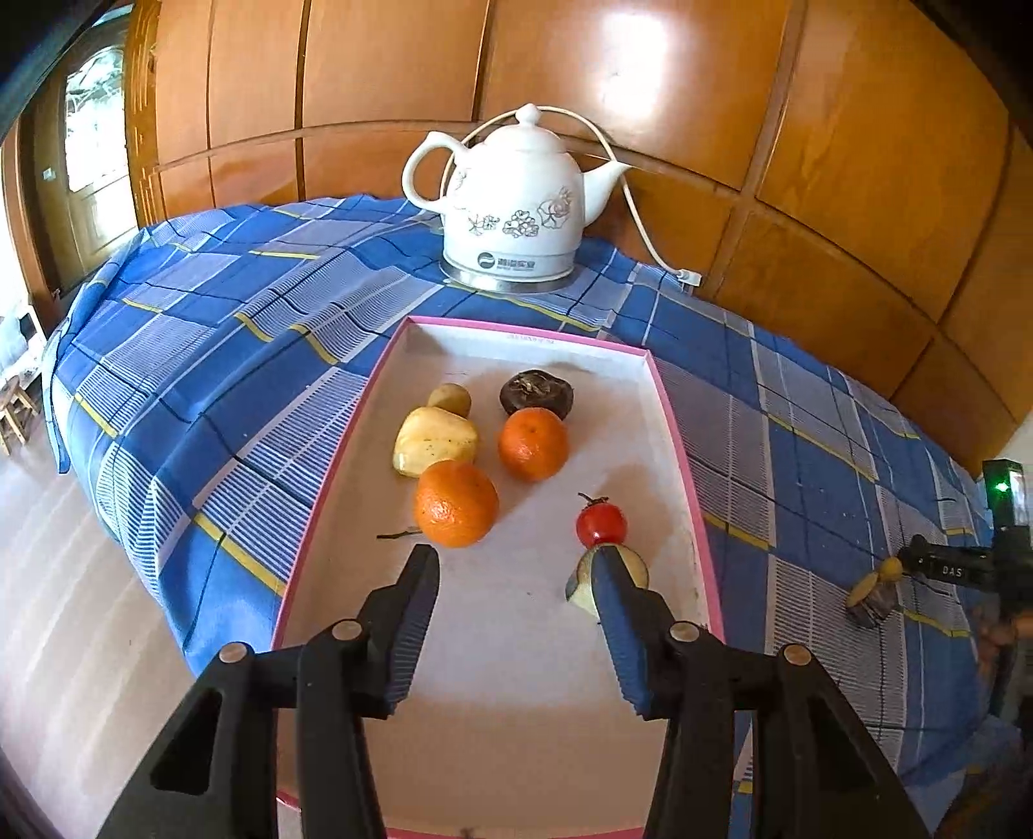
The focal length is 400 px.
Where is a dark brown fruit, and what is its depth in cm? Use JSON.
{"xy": [538, 392], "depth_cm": 24.0}
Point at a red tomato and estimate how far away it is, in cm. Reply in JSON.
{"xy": [601, 525], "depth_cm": 18.8}
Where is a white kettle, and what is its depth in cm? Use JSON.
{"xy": [517, 201], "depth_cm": 31.0}
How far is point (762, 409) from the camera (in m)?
0.32
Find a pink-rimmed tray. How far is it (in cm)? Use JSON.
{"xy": [635, 430], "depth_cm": 26.2}
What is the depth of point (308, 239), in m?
0.45
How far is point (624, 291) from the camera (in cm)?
42.4
